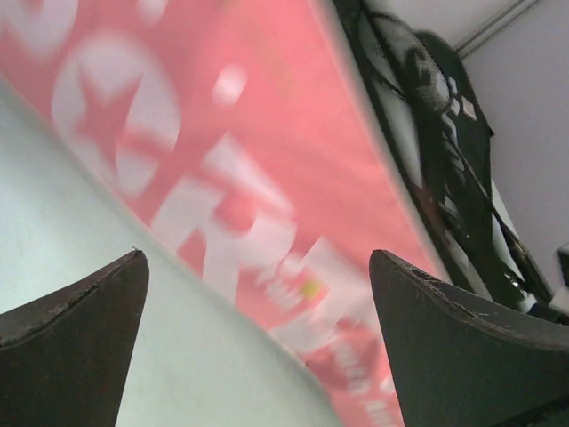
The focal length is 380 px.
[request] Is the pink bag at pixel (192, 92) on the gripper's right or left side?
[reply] Left
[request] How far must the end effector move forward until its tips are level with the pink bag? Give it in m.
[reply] 0.124 meters
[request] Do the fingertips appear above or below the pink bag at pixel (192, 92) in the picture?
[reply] Below
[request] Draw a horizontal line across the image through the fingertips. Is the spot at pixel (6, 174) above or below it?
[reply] Above
